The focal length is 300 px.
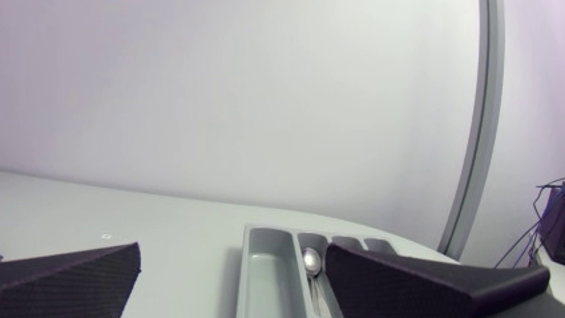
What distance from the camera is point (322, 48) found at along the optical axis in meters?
0.74

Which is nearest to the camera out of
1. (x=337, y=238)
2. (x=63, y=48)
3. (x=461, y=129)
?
(x=337, y=238)

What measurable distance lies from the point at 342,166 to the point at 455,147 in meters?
0.40

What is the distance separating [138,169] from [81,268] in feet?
2.52

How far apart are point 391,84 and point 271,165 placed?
40.4 centimetres

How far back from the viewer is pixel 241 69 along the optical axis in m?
0.73

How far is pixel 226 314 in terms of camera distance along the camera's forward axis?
0.36 meters

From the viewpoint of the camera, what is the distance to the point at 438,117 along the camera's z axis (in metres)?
0.83

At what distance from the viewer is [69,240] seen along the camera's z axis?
0.44 m

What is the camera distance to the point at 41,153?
68.6 centimetres

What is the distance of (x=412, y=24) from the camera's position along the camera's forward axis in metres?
0.76

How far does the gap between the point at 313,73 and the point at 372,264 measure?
725 mm

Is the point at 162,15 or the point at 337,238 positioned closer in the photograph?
the point at 337,238

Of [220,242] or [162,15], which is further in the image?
[162,15]

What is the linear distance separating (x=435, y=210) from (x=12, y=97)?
1393mm

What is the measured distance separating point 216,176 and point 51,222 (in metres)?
0.43

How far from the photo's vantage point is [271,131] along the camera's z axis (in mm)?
774

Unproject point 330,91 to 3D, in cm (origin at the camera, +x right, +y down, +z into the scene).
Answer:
(12.8, -17.6, 77.2)

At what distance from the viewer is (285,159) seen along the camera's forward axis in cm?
79.6

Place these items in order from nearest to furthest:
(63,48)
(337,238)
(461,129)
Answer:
(337,238) < (63,48) < (461,129)

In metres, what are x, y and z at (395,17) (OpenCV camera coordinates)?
(0.331, -0.395, 0.750)

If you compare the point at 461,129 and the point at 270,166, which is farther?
the point at 461,129

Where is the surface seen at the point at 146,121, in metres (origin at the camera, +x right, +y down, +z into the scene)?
(-0.346, -0.100, 0.721)
